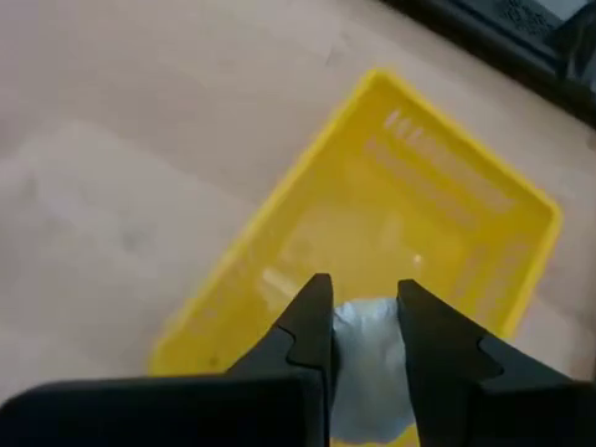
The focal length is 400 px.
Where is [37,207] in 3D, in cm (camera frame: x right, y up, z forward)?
(-11.8, 0.7, 19.6)

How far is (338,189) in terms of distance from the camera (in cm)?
21.9

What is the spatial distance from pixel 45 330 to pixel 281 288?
10.3 cm

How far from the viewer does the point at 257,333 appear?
0.196 meters

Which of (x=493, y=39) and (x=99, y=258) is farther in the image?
(x=493, y=39)

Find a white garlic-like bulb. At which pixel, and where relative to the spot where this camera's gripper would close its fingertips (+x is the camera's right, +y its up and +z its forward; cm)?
[368, 361], offset (-0.5, -1.2, -1.6)

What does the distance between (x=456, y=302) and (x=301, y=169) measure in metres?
0.111

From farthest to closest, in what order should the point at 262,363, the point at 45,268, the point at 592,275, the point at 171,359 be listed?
the point at 592,275
the point at 45,268
the point at 171,359
the point at 262,363

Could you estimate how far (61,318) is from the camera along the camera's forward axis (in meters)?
0.187

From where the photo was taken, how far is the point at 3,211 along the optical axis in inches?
7.59

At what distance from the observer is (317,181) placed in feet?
0.712

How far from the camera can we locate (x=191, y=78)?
223mm

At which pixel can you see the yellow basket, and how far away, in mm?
(374, 236), 218 mm

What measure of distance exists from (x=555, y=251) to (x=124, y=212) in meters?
0.248

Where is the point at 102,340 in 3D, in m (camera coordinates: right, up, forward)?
(-0.086, -0.052, 0.187)

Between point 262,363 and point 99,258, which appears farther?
point 99,258

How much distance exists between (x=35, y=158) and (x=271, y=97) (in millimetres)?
118

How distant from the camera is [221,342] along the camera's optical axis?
19.1cm

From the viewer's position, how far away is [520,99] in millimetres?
260
